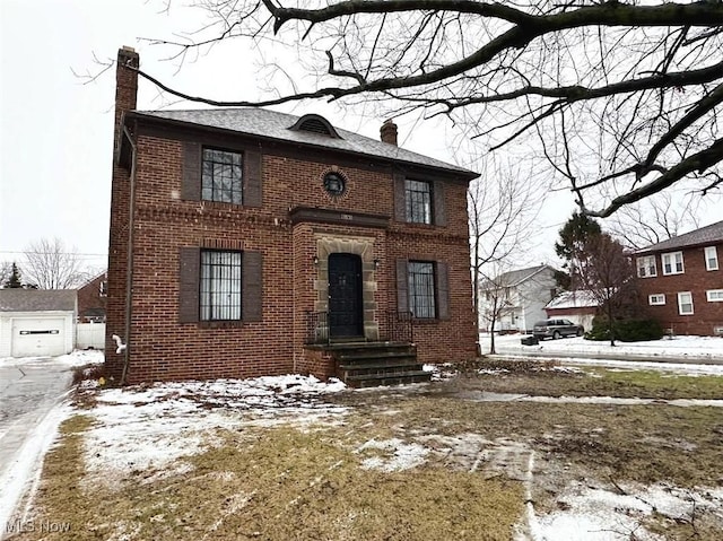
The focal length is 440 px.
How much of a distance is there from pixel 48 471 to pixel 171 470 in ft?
3.81

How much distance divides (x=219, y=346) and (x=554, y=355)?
15.5 m

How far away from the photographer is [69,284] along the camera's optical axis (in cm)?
5050

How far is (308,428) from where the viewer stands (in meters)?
5.50

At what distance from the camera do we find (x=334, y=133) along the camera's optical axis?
43.7 feet

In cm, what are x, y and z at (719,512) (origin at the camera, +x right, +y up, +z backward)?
(245, -165, -304)

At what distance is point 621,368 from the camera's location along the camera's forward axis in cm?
1273

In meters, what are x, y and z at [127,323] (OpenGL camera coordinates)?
(-4.96, -1.12, -9.42)

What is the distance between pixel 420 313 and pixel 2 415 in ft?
31.8

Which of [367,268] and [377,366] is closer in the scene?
[377,366]

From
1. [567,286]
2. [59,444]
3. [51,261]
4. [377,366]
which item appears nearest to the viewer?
[59,444]

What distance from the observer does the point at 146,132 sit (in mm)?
10055

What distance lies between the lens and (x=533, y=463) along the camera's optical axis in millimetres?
4070

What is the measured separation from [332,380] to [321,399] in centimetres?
169

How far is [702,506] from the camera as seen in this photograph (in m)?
3.13

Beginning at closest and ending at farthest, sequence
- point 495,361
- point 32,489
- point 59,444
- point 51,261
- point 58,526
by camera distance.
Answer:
1. point 58,526
2. point 32,489
3. point 59,444
4. point 495,361
5. point 51,261

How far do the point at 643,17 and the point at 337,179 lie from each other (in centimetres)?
978

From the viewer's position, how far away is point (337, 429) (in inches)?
213

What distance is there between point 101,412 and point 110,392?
1986 millimetres

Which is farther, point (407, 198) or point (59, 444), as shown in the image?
point (407, 198)

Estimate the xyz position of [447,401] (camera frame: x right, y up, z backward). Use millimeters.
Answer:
(1419, -2152, -7305)

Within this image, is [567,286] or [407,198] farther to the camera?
[567,286]

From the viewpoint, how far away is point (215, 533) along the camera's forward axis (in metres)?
2.79
